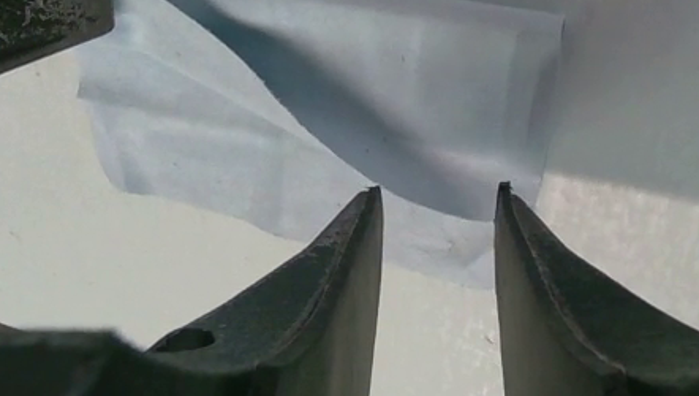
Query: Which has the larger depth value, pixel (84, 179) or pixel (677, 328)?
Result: pixel (84, 179)
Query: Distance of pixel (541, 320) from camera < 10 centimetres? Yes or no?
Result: yes
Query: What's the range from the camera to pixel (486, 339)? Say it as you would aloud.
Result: nineteen centimetres
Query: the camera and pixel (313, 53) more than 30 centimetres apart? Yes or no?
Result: no
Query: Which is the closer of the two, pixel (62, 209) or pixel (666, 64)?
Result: pixel (666, 64)
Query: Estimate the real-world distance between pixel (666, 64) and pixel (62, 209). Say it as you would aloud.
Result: twenty centimetres
